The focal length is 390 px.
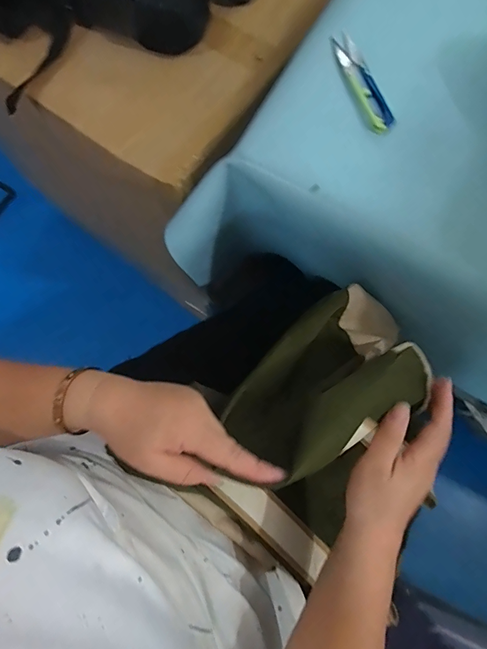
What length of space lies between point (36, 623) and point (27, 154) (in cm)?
56.6

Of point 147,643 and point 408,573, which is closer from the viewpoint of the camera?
point 147,643

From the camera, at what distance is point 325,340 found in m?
0.419

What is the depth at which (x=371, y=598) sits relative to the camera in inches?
11.90

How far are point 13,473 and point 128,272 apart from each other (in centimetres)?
63.0

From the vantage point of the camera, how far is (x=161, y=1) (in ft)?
1.417

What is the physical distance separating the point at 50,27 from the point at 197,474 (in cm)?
52.2

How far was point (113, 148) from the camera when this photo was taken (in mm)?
439

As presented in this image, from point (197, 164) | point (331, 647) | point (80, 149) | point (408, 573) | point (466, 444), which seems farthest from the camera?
point (466, 444)

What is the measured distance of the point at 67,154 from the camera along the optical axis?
1.928 feet

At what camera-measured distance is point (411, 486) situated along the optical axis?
311mm

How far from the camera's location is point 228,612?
34.6 cm

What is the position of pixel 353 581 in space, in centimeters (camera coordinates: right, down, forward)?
(8.6, 20.1, 30.6)

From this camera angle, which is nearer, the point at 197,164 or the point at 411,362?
the point at 411,362

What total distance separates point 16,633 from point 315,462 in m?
0.204

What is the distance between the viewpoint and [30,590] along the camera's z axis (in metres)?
0.204

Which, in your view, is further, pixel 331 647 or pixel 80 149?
pixel 80 149

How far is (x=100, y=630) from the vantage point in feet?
0.688

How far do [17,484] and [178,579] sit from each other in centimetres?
17.4

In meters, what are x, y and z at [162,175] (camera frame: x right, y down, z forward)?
(-0.090, -0.165, 0.433)

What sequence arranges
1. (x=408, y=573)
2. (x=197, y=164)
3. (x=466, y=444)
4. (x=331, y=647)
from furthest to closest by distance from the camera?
(x=466, y=444)
(x=408, y=573)
(x=197, y=164)
(x=331, y=647)

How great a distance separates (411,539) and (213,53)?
1149 millimetres

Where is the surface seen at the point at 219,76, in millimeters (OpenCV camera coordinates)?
(-28, -287, 455)
